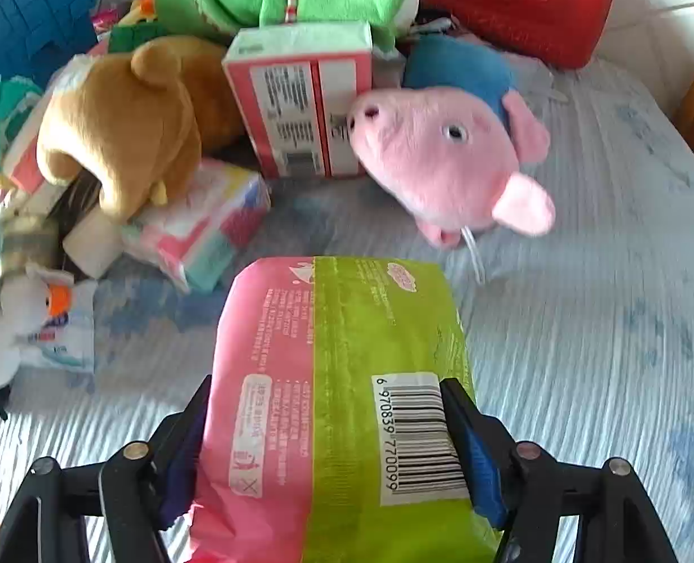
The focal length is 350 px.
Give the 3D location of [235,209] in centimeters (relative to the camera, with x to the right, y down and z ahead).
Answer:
(-7.5, -5.0, 22.4)

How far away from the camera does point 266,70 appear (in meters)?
0.18

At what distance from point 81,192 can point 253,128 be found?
0.18 meters

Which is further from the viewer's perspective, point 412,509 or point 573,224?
point 573,224

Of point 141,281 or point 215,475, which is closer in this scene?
point 215,475

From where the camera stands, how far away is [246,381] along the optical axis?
0.327ft

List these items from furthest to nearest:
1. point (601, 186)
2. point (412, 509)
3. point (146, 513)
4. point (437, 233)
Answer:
point (601, 186) > point (437, 233) > point (412, 509) > point (146, 513)

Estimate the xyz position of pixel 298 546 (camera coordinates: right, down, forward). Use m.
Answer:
(-0.011, 0.067, 0.068)

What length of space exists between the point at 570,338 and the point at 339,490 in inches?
8.38

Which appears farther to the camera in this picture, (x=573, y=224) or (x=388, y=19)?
(x=573, y=224)

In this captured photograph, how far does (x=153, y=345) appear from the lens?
0.21m

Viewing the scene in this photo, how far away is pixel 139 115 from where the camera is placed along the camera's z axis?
0.546 feet

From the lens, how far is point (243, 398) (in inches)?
3.75

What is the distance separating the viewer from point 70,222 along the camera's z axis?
0.746 ft

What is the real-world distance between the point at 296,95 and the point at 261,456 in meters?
0.20

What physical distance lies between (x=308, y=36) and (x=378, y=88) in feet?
0.19

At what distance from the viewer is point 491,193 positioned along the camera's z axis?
0.635 ft

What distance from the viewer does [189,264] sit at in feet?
0.68

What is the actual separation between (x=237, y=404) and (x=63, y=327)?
0.736 ft

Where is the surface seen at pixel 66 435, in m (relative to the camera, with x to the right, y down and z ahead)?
(-0.215, 0.118, 0.182)

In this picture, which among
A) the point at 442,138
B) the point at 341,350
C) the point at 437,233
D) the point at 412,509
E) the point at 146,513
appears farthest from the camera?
the point at 437,233

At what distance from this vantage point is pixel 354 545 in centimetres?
6.9

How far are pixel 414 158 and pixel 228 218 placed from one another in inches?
4.93
